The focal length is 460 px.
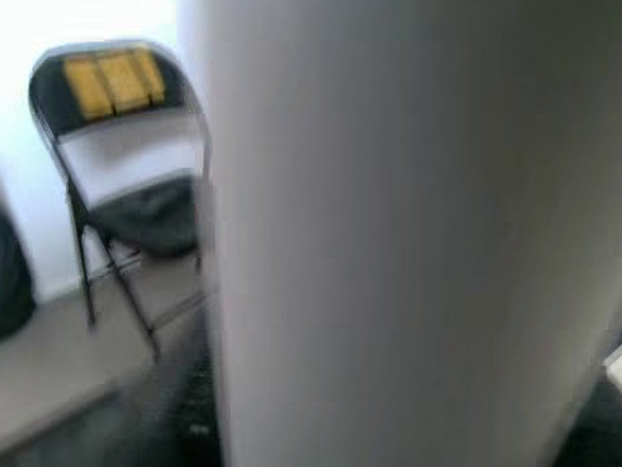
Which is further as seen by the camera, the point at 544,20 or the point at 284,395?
the point at 284,395

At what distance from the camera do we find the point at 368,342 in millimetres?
54

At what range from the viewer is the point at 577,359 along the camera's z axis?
5.7cm

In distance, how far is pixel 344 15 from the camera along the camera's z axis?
0.130 feet

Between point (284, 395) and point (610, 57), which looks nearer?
point (610, 57)

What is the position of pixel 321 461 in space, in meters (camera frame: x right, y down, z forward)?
(0.002, 0.033, 0.066)

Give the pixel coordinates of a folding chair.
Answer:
(131, 195)

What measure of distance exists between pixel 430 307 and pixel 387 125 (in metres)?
0.021

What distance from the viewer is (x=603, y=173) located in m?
0.044

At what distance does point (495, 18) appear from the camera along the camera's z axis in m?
0.037

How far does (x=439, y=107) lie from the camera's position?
0.133ft

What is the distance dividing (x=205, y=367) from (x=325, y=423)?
2.0cm

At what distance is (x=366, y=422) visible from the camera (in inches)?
2.37

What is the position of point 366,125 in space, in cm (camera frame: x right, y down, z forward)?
(0.5, -1.0, 4.3)

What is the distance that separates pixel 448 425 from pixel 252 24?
0.176 feet

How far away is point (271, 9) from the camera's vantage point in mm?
42
